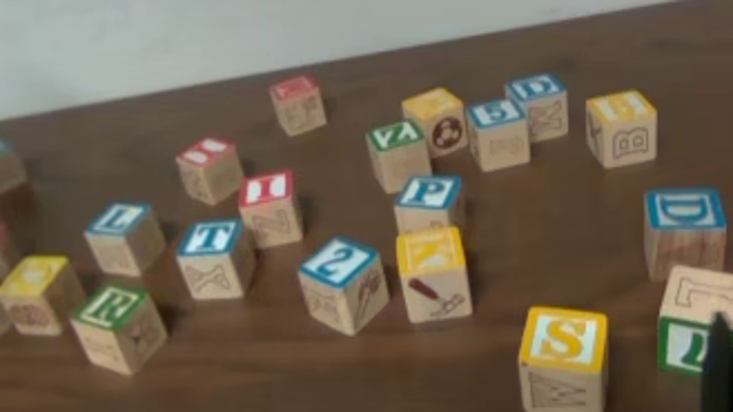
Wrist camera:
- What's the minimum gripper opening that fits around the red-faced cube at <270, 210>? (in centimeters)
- 3.1 centimetres
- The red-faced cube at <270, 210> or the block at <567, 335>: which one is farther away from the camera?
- the red-faced cube
